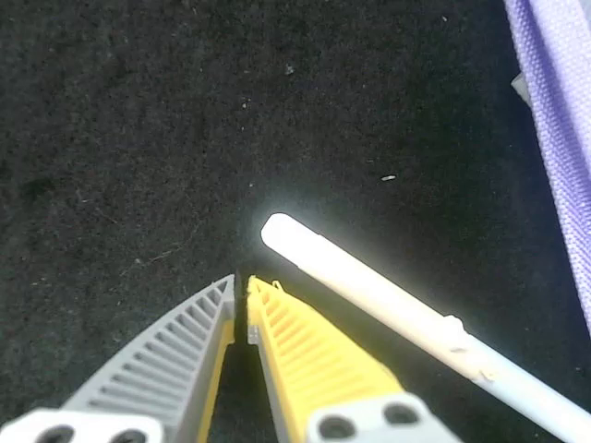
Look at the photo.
the white pen at (388, 309) camera depth:
13 cm
the spot at (308, 160) observed depth:
14 cm
the spot at (56, 281) depth estimate:
13 cm
the spot at (56, 281) → the spot at (481, 128) length:
15 cm
camera range to the spot at (85, 153):
14 cm
depth at the spot at (481, 128):
15 cm
the spot at (57, 76) depth estimate:
14 cm
